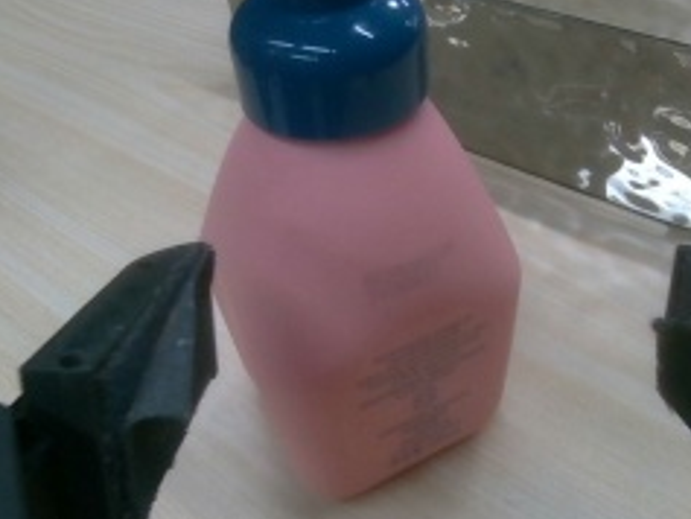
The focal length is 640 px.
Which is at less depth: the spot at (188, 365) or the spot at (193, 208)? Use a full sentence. Comparing the spot at (188, 365) with the spot at (193, 208), the nearer to the camera is the spot at (188, 365).
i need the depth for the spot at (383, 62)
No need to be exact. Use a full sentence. The spot at (383, 62) is at a depth of 4 inches.
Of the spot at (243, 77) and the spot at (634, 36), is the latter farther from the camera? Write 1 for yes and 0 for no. 1
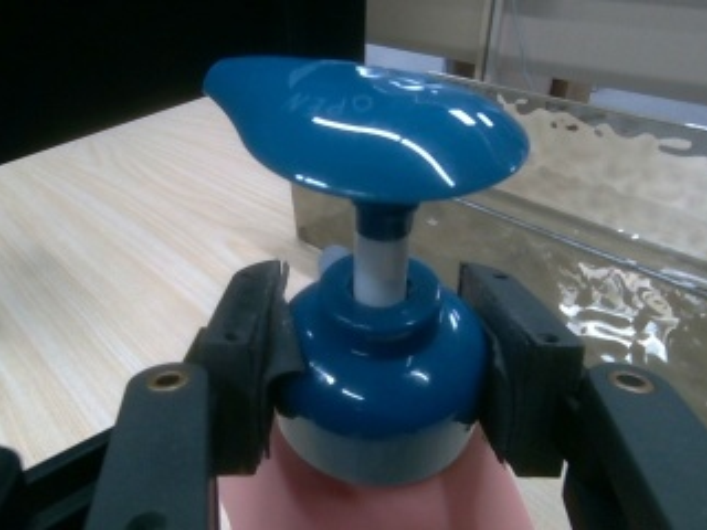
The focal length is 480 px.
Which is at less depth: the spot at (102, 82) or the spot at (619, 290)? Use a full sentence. Comparing the spot at (102, 82) with the spot at (619, 290), the nearer to the camera is the spot at (619, 290).
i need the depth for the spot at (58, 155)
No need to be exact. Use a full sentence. The spot at (58, 155) is at a depth of 18 inches.
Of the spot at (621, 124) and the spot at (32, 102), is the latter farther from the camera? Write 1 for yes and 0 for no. 1
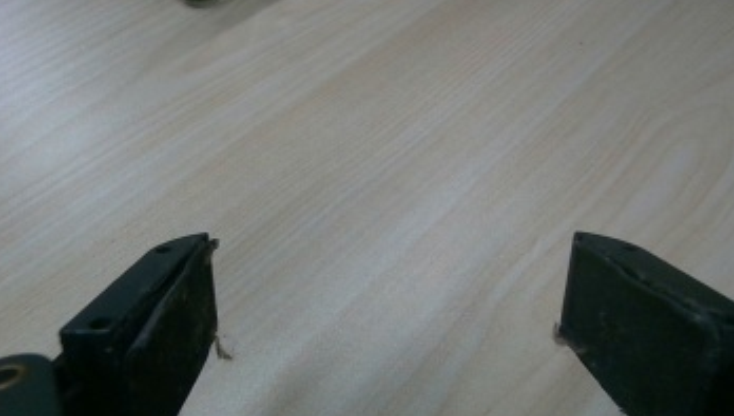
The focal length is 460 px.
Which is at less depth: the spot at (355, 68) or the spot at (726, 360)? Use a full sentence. Comparing the spot at (355, 68) with the spot at (726, 360), the nearer to the camera is the spot at (726, 360).
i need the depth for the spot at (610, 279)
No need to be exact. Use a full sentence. The spot at (610, 279) is at a depth of 3 inches.
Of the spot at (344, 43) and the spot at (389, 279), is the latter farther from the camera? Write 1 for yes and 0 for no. 0
